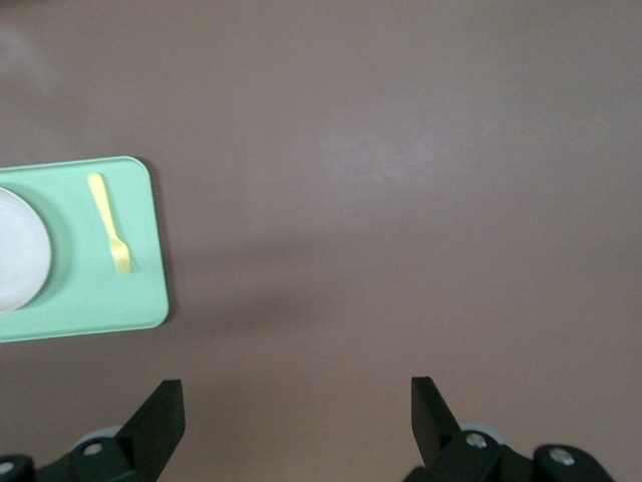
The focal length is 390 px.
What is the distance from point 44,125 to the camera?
1.893ft

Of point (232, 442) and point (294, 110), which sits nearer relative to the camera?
point (294, 110)

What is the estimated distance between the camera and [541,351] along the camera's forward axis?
2.047 ft

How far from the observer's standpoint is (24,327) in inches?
24.07

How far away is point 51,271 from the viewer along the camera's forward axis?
0.602 m

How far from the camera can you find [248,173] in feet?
1.928

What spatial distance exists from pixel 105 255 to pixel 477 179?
58.5cm

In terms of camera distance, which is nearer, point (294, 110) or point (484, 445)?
point (484, 445)

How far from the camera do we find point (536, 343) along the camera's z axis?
62.2 cm

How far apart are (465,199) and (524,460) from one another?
532 millimetres

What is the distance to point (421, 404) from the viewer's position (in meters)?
0.132

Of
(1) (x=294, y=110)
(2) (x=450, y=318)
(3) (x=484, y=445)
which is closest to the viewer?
(3) (x=484, y=445)

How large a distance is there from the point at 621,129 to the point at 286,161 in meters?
0.508

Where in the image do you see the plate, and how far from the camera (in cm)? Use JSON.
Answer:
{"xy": [18, 263], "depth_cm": 59.5}

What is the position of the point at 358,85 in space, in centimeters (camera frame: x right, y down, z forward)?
(5.2, -23.2, 57.2)

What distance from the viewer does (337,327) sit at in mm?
619

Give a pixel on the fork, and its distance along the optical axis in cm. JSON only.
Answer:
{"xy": [108, 224], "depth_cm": 59.0}

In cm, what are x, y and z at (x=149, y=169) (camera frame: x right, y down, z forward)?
(-26.3, -11.1, 58.6)

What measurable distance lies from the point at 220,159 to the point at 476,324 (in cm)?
47.7
